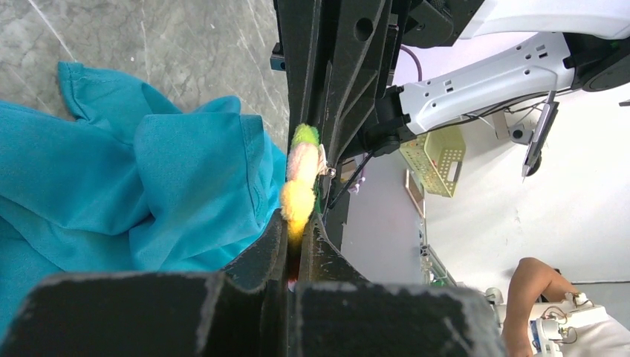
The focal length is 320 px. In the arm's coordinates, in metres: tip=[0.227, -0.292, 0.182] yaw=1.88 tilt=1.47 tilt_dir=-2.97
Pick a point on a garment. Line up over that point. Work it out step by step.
Garment: at (86, 213)
Where the gripper would land: (163, 258)
Error right in the image ≈ -0.045 m
Error up in the image ≈ 0.023 m
Image right, in the arm's axes = (cos(yaw), sin(yaw)) = (cos(1.88), sin(1.88)) = (-0.304, 0.953)
Image up, in the arm's axes = (-sin(yaw), cos(yaw)) = (-0.953, -0.304)
Move = error right × image right + error up × image up = -0.045 × (-0.304, 0.953) + 0.023 × (-0.953, -0.304) = (-0.008, -0.050) m
New position = tip + move = (0.227, -0.292) + (-0.008, -0.050) = (0.219, -0.342) m
Length of the move = √((-0.008)² + (-0.050)²) = 0.051 m
Lined up before the move (within 0.02 m)? 0.051 ≥ 0.02, so no
